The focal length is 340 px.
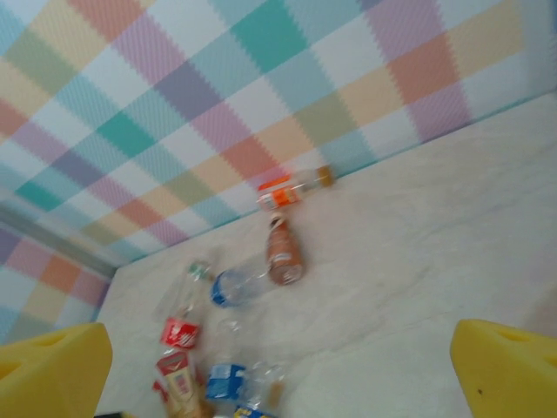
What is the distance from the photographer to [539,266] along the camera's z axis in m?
0.403

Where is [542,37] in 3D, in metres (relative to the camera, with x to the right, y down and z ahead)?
(0.386, -0.249, 0.489)

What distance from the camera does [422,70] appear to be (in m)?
0.537

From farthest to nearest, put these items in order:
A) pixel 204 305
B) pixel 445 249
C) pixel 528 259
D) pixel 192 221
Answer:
1. pixel 192 221
2. pixel 204 305
3. pixel 445 249
4. pixel 528 259

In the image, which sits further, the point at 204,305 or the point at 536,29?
the point at 204,305

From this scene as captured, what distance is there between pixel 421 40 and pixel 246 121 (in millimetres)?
311

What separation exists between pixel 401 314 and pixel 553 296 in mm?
168

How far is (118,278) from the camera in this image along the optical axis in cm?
99.3

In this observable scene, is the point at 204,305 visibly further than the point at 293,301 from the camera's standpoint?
Yes

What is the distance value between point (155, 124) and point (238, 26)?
0.251 meters

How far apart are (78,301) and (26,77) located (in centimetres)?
63.6

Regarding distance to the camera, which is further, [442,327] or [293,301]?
[293,301]

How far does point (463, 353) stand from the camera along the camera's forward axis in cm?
8.9

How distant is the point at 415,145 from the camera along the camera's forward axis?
643mm

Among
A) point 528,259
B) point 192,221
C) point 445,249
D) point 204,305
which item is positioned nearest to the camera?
point 528,259

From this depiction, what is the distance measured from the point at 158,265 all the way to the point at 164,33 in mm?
584

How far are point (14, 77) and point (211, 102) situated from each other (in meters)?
0.346

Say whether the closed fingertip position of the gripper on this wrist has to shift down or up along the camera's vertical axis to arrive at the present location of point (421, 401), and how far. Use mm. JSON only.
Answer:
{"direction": "down", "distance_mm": 186}

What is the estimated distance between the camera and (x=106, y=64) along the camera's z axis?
1.848 ft

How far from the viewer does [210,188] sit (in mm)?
772

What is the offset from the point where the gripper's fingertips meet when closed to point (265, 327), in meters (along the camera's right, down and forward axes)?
(-0.016, 0.166, 0.491)

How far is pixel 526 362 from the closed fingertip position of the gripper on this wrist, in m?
0.055

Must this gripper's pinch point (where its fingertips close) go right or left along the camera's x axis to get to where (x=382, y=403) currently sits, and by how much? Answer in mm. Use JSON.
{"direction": "right", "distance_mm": 130}

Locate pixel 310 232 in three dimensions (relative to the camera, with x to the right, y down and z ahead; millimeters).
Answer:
(68, 42, 654)

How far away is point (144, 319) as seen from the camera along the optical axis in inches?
31.59

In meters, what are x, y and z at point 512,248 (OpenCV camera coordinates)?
(0.302, 0.049, 0.431)

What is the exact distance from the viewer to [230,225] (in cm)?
82.3
